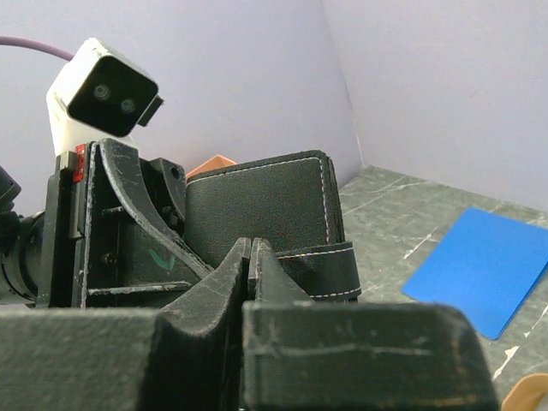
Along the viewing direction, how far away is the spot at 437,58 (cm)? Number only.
67.1
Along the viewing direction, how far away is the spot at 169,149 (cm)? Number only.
69.7
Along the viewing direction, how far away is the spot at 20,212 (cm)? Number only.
59.1
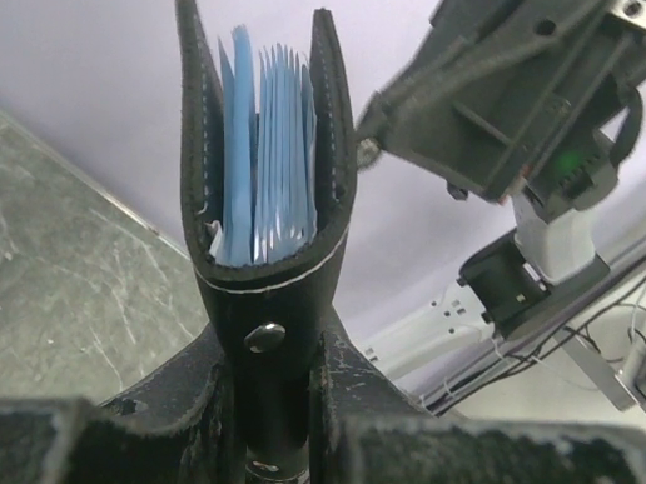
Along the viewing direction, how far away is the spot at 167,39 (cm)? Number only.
73.2
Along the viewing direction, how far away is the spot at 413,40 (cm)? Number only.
67.3
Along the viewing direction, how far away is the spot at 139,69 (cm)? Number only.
75.9
